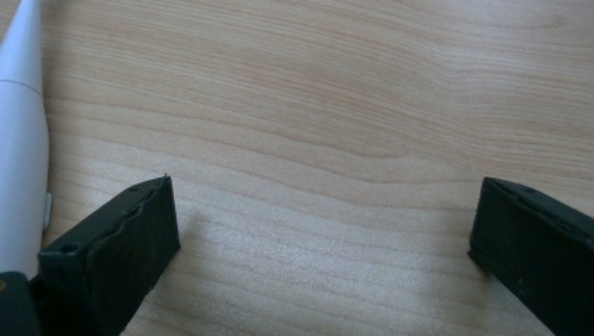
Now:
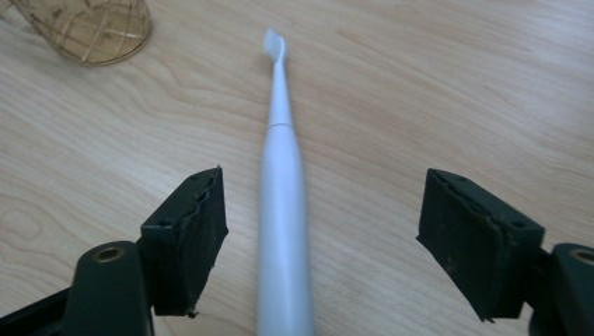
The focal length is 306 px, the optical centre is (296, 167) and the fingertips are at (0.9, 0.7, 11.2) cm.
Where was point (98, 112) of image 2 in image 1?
out of view
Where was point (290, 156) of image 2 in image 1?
[12, 125]
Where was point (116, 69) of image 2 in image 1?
out of view
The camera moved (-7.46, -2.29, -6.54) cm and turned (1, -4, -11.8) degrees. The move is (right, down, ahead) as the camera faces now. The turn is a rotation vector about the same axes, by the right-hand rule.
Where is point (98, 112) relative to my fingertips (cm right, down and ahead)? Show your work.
In image 1: out of view, so can't triangulate
Depth by eye: about 19.8 cm
Right of the camera = (x - centre x) * depth / focal length = (98 - 296) * 19.8 / 306 = -12.8 cm
Down from the camera = (y - centre y) * depth / focal length = (112 - 167) * 19.8 / 306 = -3.6 cm
From the fingertips = (right, down, depth) - fingertips = (-12.8, -3.6, 19.8) - (0.9, 0.7, 11.2) = (-13.7, -4.3, 8.6) cm
Between the fingers? no
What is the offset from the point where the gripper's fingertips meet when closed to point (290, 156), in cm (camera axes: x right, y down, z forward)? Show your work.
In image 1: (12, 125)
Lens distortion: small
Corrected for the turn = (12, 125) rotated by (-1, 4, 11.8) degrees = (63, 81)
Shift in x = 63 - 290 = -227 px
Pixels from centre = 63 - 296 = -233 px
Depth = (focal length * move right - pixels from centre * move ahead) / shift = (306 * (-7.46) - (-233) * (-6.54)) / (-227) = (-2282.76 - 1523.82) / (-227) = -3806.58 / (-227) = 16.8 cm
Right of the camera = (x - centre x) * depth / focal length = (290 - 296) * 16.8 / 306 = -0.3 cm
Down from the camera = (y - centre y) * depth / focal length = (156 - 167) * 16.8 / 306 = -0.6 cm
From the fingertips = (right, down, depth) - fingertips = (-0.3, -0.6, 16.8) - (0.9, 0.7, 11.2) = (-1.2, -1.3, 5.6) cm
Between the fingers? no
